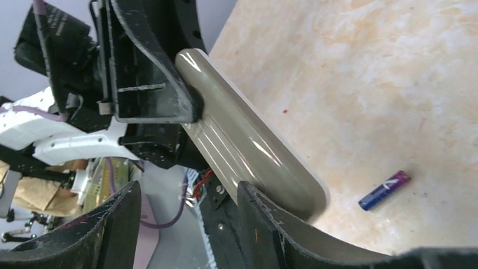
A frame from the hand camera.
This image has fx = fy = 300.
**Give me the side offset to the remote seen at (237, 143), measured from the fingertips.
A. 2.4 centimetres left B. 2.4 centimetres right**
B

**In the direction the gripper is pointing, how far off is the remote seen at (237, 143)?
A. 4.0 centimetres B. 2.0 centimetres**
B

